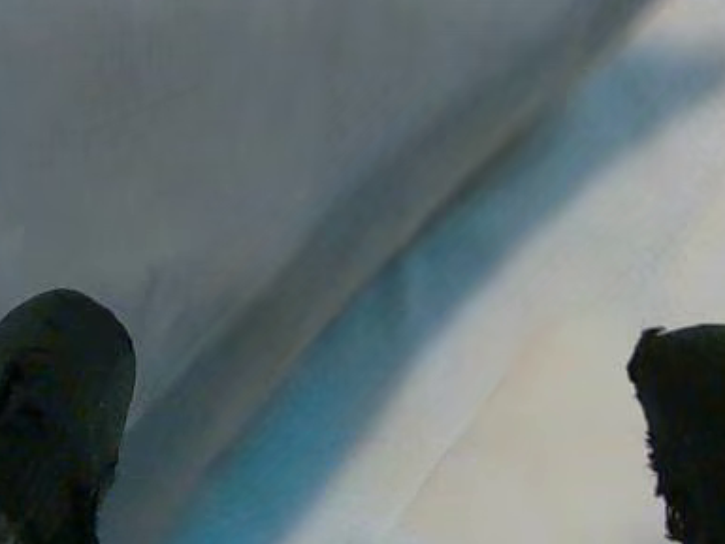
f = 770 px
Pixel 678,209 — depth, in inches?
11.3 inches
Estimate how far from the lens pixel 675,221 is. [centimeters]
28.3 centimeters
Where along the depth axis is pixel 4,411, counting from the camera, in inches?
2.7 inches
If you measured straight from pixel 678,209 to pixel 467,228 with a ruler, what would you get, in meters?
0.077 meters
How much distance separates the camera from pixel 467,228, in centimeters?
29.3 centimeters
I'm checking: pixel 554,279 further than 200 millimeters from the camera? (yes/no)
yes
